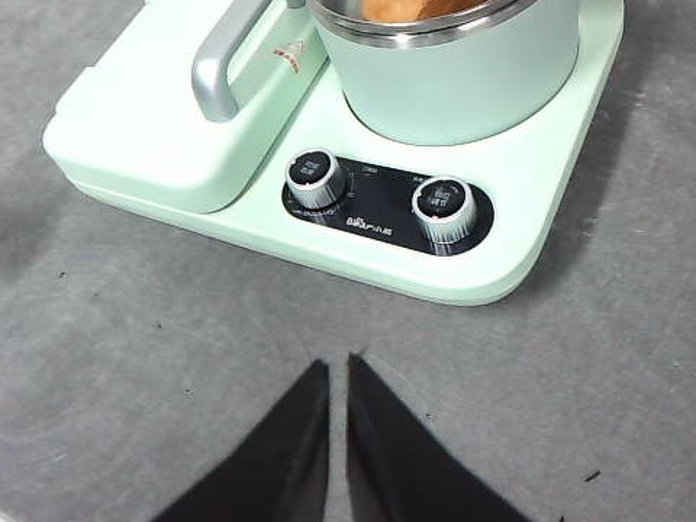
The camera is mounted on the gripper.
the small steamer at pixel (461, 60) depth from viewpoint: 13.3 in.
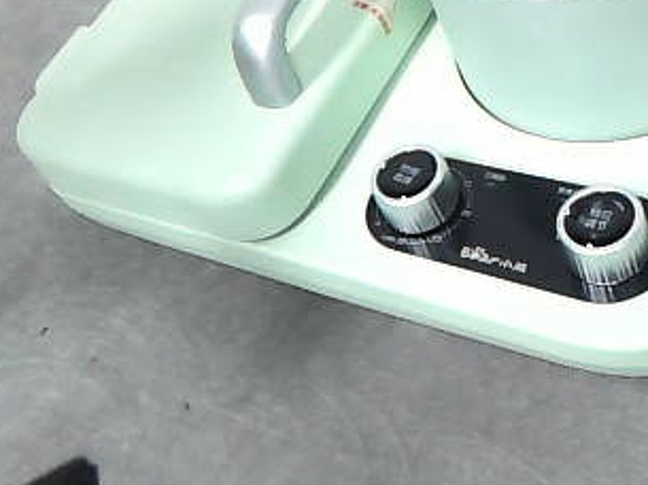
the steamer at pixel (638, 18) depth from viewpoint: 13.1 in.
